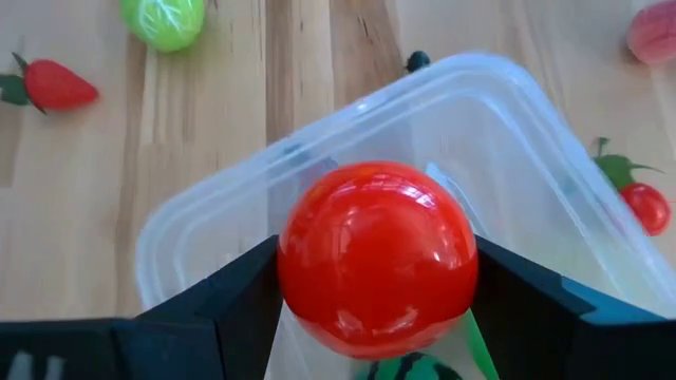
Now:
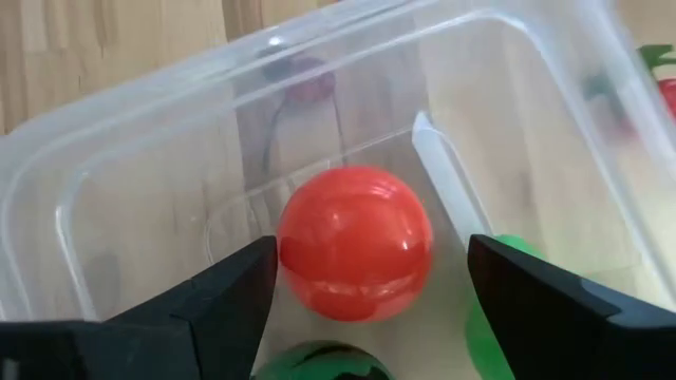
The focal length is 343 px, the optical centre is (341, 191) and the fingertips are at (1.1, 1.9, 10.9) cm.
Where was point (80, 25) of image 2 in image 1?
[173, 128]
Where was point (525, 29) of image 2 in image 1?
[490, 103]
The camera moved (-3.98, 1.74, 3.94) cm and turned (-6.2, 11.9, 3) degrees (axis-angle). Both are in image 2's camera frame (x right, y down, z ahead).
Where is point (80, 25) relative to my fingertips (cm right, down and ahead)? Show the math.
In image 1: (173, 128)
Lens distortion: small
Corrected for the turn = (173, 128) rotated by (6.2, -11.9, -3) degrees = (62, 89)
Shift in y = 89 − 25 = 64 px
Pixels from centre = 89 − 191 = -102 px
Depth = (focal length × move down − pixels from centre × move ahead) ÷ shift = (343 × 1.74 − (-102) × 3.94) ÷ 64 = (596.82 − (-401.88)) ÷ 64 = 998.7 ÷ 64 = 15.6 cm
Right of the camera ≈ -12.0 cm
Down from the camera ≈ -7.7 cm
From the fingertips = (right, down, depth) − fingertips = (-12.0, -7.7, 15.6) − (1.1, 1.9, 10.9) = (-13.1, -9.6, 4.7) cm
Between the fingers? no
